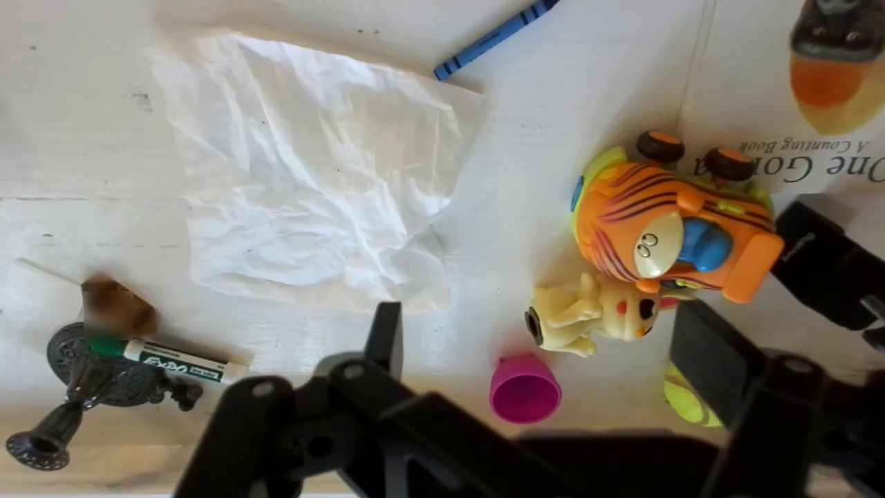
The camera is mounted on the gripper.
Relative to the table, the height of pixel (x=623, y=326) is 4.4 centimetres.
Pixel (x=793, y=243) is 2.0 centimetres above the table.
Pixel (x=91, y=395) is 3.6 centimetres above the table.
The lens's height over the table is 32.0 centimetres.
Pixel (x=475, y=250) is 0.0 centimetres above the table.
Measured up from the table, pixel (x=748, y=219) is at 6.1 centimetres.
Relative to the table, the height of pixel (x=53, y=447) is 6.2 centimetres.
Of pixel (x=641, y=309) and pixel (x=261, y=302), pixel (x=261, y=302) is lower.
